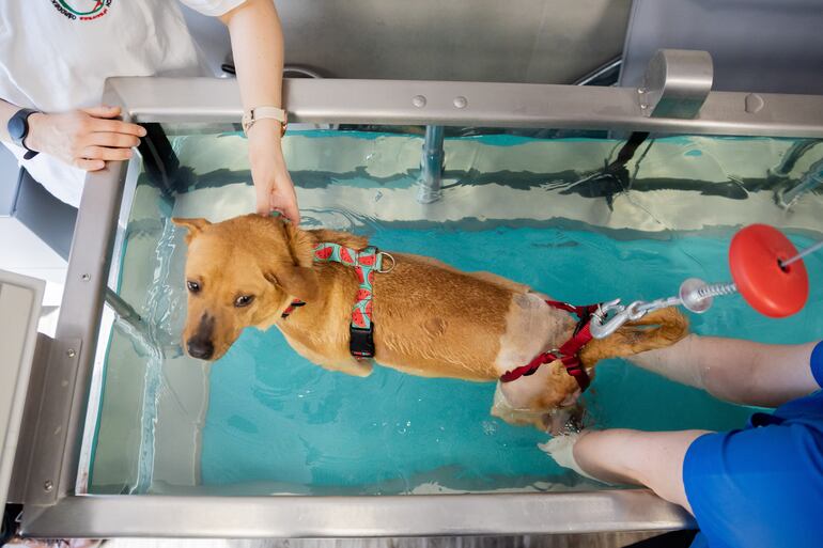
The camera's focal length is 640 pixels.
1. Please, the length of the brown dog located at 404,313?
Approx. 79.5 centimeters
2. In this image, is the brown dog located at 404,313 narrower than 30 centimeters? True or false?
True
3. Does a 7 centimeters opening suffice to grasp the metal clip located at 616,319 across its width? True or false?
True
